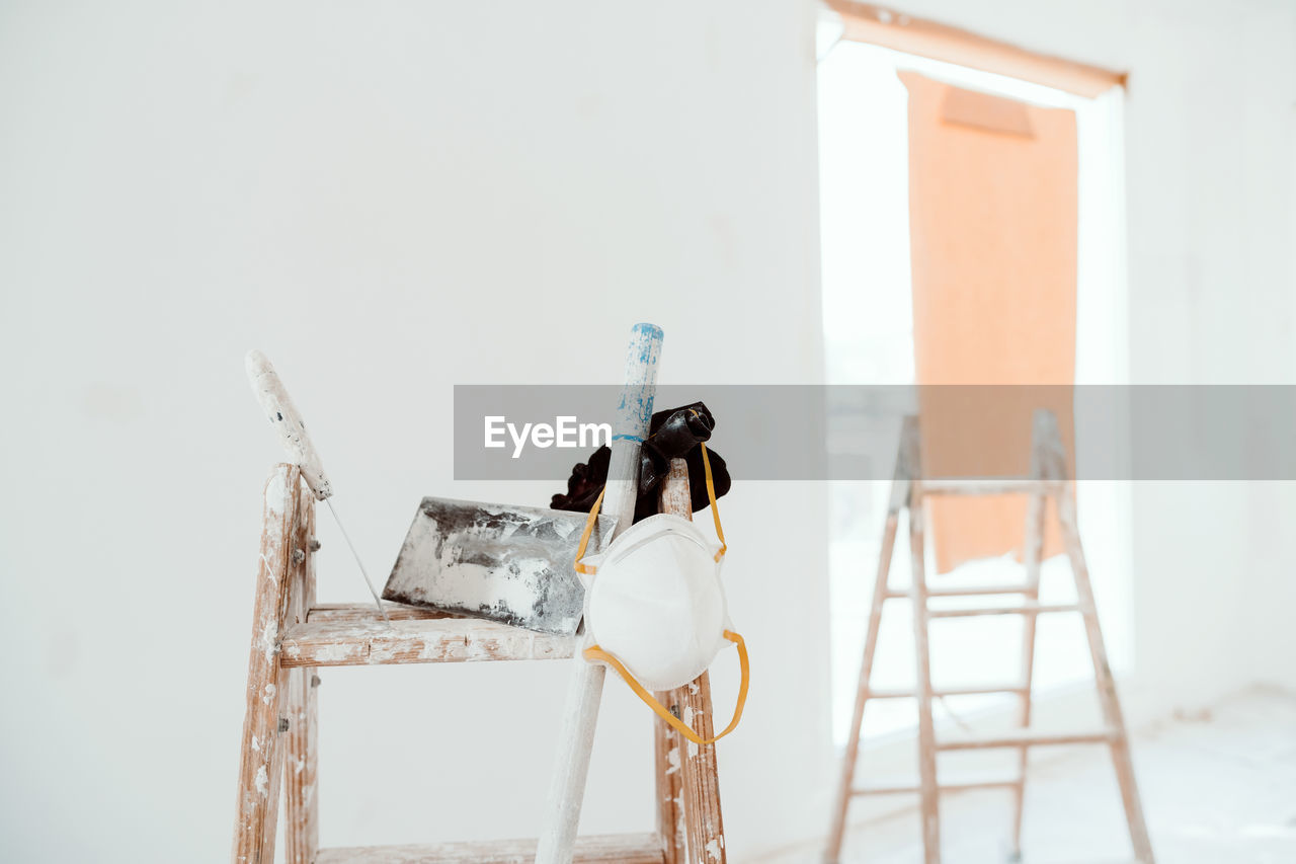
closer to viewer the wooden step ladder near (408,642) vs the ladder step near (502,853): the wooden step ladder
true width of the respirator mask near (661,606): 10.1 centimeters
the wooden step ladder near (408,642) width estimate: 39.8 centimeters
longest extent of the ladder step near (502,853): 32.5 centimeters
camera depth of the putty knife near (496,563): 74.7 centimeters
